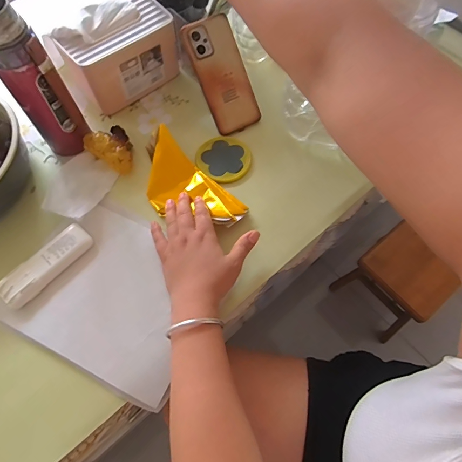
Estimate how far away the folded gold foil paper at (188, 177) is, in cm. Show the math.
Edge pixels: (156, 131), (243, 217)
True size across the view: about 17.5 cm
Size in the image = sqrt((243 - 156)^2 + (217 - 131)^2) = 122 px
Focal length: about 350 px
Distance from the camera = focal length * true size / size in the image = 350 * 17.5 / 122 = 50.2 cm
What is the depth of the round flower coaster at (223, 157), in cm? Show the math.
Edge pixels: (195, 159), (252, 159)
True size across the view: about 8.8 cm
Size in the image = 252 - 195 = 57 px
Distance from the camera = focal length * true size / size in the image = 350 * 8.8 / 57 = 54.0 cm
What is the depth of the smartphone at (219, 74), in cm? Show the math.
Edge pixels: (199, 20), (241, 130)
True size across the view: about 18.2 cm
Size in the image = sqrt((241 - 199)^2 + (130 - 20)^2) = 118 px
Distance from the camera = focal length * true size / size in the image = 350 * 18.2 / 118 = 54.0 cm
